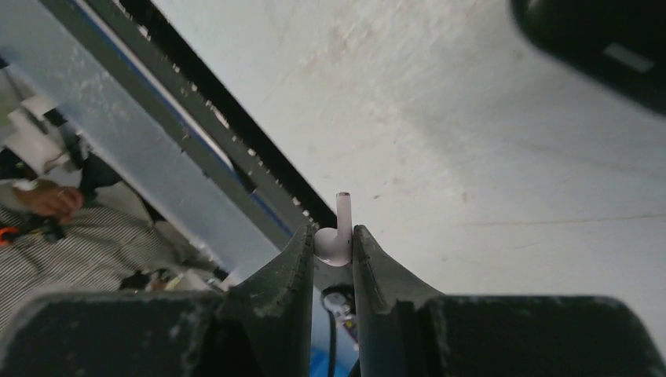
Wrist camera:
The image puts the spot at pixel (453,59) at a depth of twelve centimetres.
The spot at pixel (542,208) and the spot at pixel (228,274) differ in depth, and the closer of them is the spot at pixel (542,208).
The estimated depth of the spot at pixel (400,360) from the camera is six centimetres.
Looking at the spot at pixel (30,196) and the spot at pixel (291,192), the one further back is the spot at pixel (30,196).
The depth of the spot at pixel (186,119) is thirty centimetres.
